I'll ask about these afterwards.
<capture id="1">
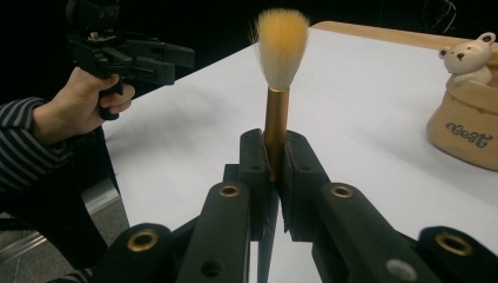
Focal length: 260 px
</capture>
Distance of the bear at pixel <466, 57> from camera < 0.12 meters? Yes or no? no
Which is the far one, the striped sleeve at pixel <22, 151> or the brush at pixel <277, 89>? the striped sleeve
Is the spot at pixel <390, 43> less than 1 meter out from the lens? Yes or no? yes
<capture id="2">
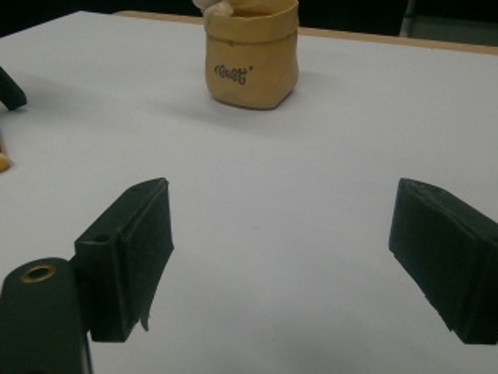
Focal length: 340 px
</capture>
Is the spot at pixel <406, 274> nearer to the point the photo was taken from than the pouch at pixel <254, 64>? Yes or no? yes
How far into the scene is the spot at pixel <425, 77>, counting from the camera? about 0.327 meters
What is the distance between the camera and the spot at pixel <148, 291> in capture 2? about 0.082 meters
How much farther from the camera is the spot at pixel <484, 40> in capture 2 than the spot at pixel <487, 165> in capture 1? 1.147 meters
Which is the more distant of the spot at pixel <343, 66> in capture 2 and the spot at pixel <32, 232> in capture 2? the spot at pixel <343, 66> in capture 2
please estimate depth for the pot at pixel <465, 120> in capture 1 about 0.213 meters
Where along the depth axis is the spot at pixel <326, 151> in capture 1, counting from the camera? about 0.286 meters
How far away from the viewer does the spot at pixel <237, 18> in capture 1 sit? about 1.005 meters
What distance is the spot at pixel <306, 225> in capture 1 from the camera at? about 0.077 meters
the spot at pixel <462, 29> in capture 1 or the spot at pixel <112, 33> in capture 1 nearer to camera the spot at pixel <112, 33> in capture 1
